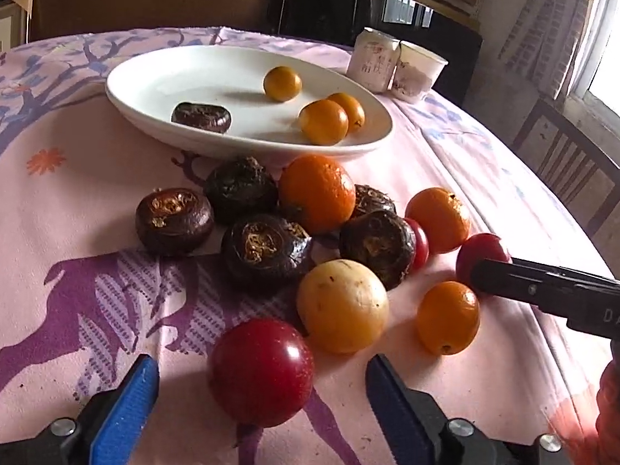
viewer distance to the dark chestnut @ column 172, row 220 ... 0.16 m
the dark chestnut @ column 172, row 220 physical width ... 0.04 m
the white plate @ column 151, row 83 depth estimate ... 0.28 m
